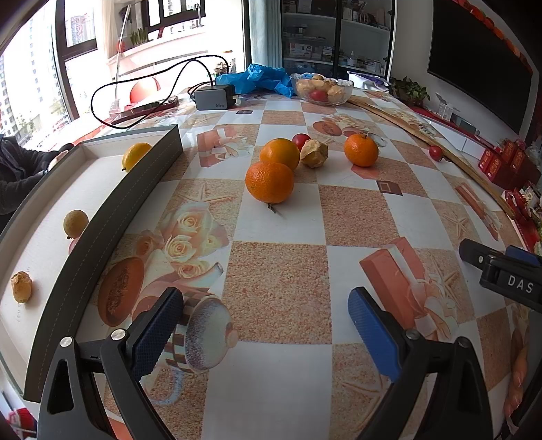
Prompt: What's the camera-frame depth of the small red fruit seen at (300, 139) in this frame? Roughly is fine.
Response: Roughly 20 cm.

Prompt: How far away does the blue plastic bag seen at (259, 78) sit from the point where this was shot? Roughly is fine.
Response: Roughly 35 cm.

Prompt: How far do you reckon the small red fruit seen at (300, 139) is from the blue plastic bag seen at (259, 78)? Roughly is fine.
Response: Roughly 25 cm.

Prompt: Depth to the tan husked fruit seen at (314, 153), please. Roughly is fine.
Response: Roughly 18 cm.

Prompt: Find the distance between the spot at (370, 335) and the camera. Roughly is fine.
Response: Roughly 8 cm.

